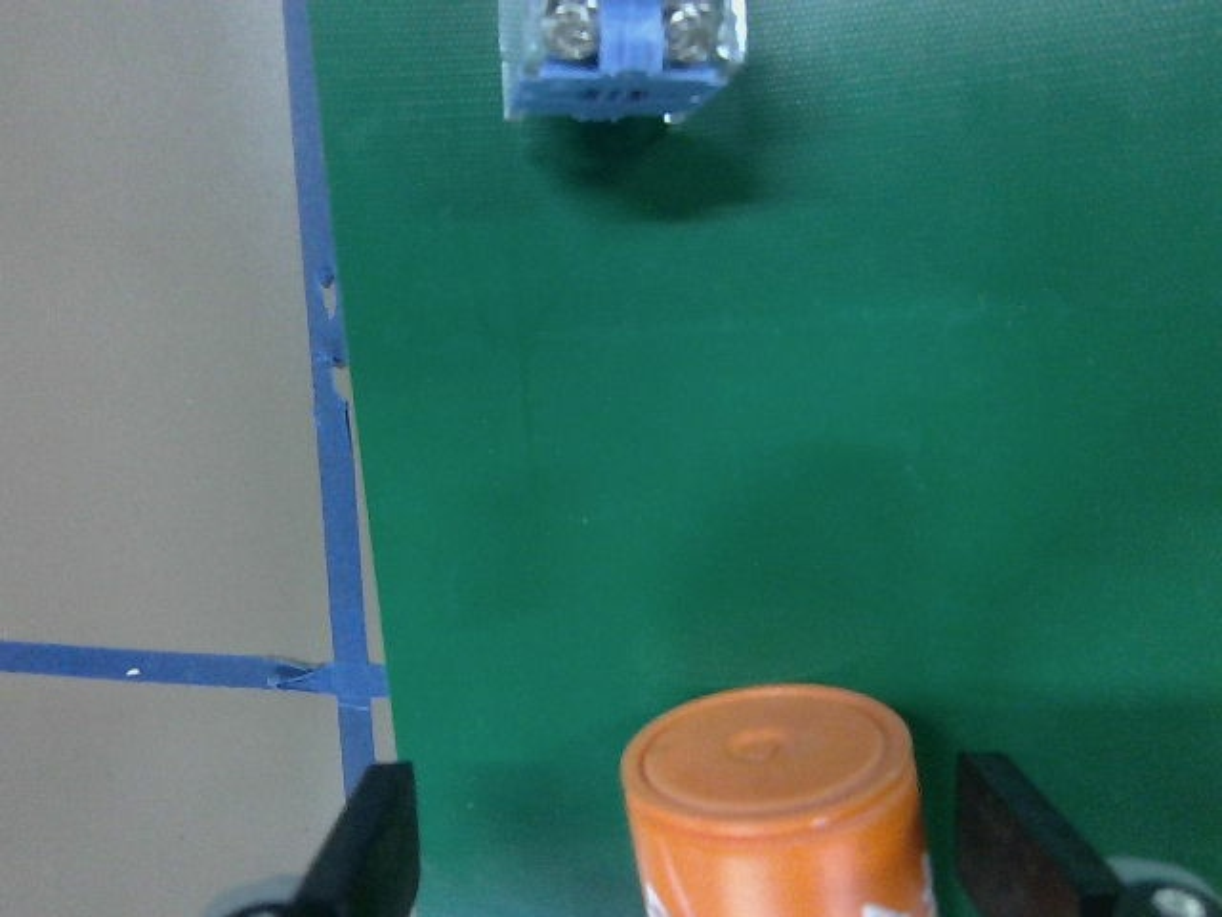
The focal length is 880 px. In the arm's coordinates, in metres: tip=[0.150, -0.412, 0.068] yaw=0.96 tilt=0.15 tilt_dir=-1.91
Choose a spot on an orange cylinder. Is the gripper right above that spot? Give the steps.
Orange cylinder: pixel (774, 767)
Where the gripper would land: (682, 784)
Gap right in the image ≈ 0.016 m
Gap up in the image ≈ 0.011 m
Image right, in the arm's axes = (cos(yaw), sin(yaw)) = (cos(0.96), sin(0.96)) = (0.574, 0.819)
Image up, in the arm's axes = (-sin(yaw), cos(yaw)) = (-0.819, 0.574)
Move = gap right · image right + gap up · image up = 0.016 · (0.574, 0.819) + 0.011 · (-0.819, 0.574) = (0.000, 0.019) m
Target = tip + move = (0.150, -0.412) + (0.000, 0.019) = (0.150, -0.393) m
Length of the move = √(0.000² + 0.019²) = 0.019 m
Lined up (within 0.02 m)? 0.019 < 0.02, so yes
